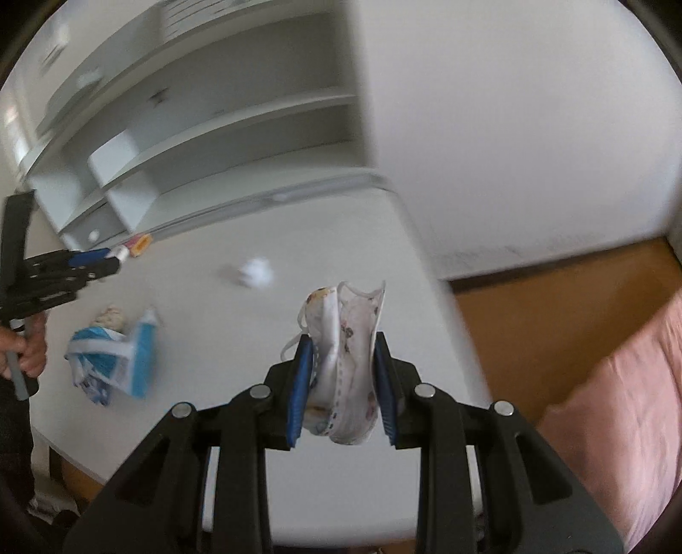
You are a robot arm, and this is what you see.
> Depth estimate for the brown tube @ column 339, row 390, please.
I can't spot any brown tube.
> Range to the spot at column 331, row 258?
about 269 millimetres
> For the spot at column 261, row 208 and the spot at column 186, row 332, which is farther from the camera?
the spot at column 261, row 208
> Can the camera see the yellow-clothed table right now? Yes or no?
no
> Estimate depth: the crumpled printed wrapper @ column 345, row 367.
about 104 millimetres
